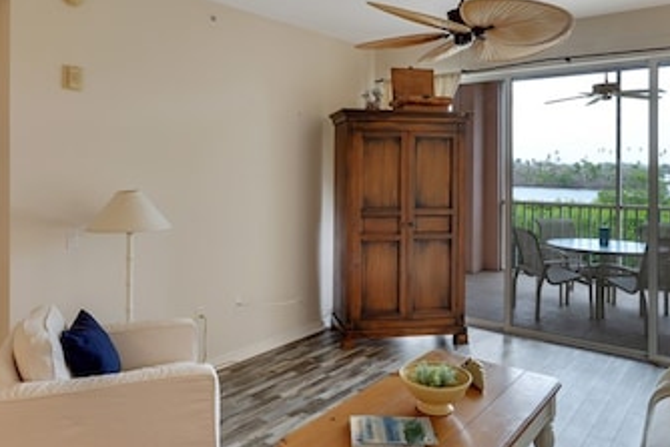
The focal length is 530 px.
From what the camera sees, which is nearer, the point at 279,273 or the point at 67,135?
the point at 67,135

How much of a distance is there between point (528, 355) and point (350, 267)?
1.50 m

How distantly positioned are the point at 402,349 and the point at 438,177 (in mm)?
1401

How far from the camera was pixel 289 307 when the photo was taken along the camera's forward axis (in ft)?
14.7

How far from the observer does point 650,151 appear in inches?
158

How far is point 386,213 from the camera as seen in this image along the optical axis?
4.25 metres

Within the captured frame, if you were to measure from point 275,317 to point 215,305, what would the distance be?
0.65 meters

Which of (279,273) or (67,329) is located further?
(279,273)

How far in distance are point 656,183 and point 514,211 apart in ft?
3.66

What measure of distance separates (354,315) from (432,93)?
1903 millimetres

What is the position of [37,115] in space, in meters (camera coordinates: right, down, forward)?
(-1.62, -0.60, 2.79)

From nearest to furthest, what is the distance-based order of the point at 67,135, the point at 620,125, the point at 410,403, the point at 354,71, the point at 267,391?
the point at 410,403 < the point at 67,135 < the point at 267,391 < the point at 620,125 < the point at 354,71

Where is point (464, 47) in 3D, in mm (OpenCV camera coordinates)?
(655, -906, 2640)

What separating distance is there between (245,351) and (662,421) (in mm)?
2731

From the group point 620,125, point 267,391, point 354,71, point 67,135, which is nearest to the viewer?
point 67,135

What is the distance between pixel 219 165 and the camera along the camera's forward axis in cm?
382

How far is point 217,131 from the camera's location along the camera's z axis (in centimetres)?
377

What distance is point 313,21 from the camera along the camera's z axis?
163 inches

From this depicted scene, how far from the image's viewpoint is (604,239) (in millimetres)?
4432

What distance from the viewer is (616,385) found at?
12.2 feet

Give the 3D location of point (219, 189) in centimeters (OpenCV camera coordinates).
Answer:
(-85, -26, 384)

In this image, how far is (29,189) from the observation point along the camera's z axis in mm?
2800

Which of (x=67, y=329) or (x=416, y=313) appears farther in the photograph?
(x=416, y=313)
